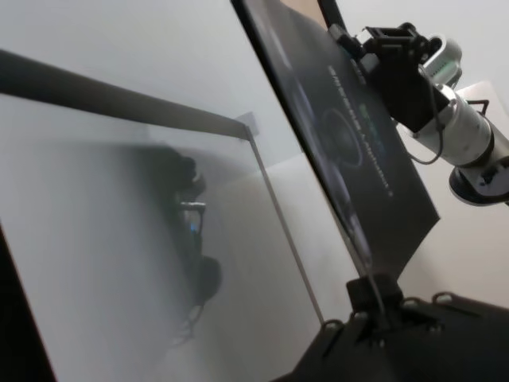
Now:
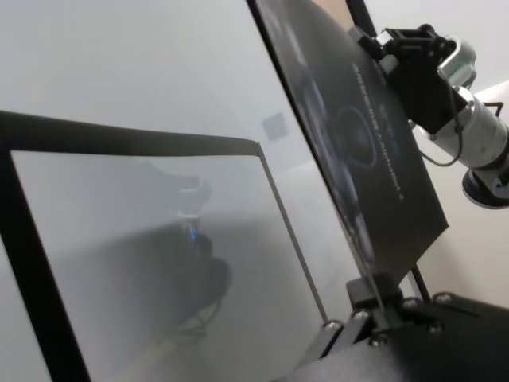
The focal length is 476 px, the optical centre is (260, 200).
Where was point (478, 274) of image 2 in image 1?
[452, 276]
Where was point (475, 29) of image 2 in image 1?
[446, 34]
